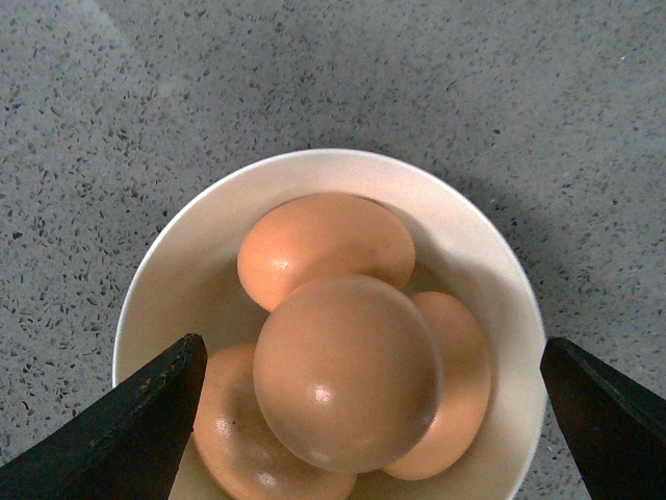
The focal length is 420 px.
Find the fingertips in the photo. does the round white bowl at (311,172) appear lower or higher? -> In the photo, the round white bowl at (311,172) appears higher than the fingertips.
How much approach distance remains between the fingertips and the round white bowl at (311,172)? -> Estimated 5 cm.
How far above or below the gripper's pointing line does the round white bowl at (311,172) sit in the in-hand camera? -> Shift 3 cm up to line up.
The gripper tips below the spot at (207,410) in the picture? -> No.
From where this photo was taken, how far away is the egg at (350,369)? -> I'd say 8 cm.
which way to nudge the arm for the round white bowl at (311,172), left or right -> Hmm, left.
